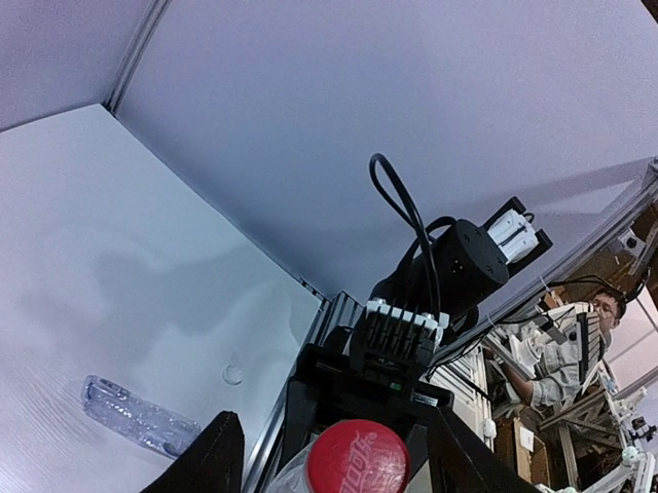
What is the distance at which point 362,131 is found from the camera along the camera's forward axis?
64.8 centimetres

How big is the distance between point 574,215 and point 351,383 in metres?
0.64

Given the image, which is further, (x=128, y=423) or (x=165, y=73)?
(x=165, y=73)

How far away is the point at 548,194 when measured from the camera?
1.942ft

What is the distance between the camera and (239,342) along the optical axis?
0.56 metres

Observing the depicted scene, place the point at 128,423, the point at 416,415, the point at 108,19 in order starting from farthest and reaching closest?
the point at 108,19, the point at 128,423, the point at 416,415

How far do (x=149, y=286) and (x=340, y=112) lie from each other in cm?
46.3

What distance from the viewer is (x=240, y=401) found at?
48.9 centimetres

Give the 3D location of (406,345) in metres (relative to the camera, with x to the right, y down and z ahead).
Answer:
(0.040, 0.049, 0.157)

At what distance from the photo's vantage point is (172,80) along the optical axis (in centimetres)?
70.5

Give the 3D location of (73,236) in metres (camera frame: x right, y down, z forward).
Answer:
(-0.396, -0.006, 0.467)

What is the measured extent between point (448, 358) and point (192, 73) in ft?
2.95

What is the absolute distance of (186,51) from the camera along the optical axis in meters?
0.67

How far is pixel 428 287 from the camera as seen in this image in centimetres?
23.6

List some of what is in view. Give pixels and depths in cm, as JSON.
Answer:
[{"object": "red cap", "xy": [357, 457], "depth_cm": 8.8}, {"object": "person", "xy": [562, 370], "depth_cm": 121.8}]

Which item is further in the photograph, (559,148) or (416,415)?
(559,148)

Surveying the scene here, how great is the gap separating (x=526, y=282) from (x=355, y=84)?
0.55m

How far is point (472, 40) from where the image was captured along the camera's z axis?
519 mm
